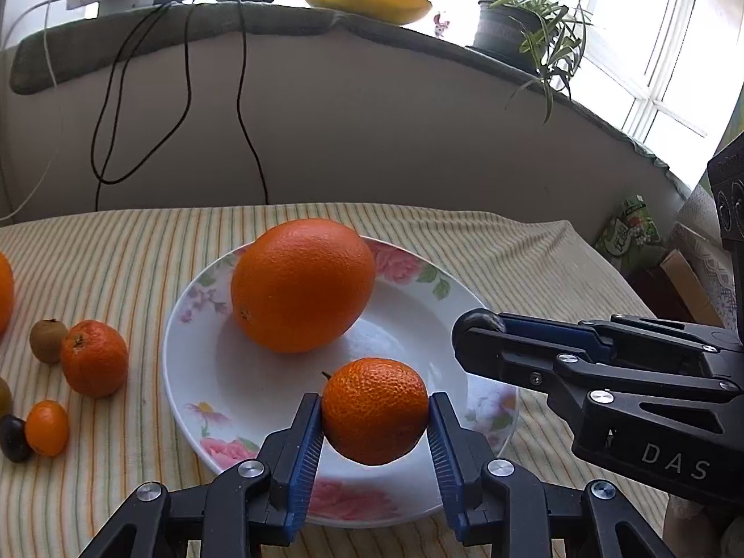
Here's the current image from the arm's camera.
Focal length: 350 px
Operator: If the camera rolled a full turn around its lens axis, which side of the image would the white floral plate at column 196, row 356 be on, left or right?
Robot: Left.
Operator: Which is safer from a crop that removes the bottom part of the photo, the large orange at column 302, row 285 or the mandarin at column 375, row 410?
Robot: The large orange.
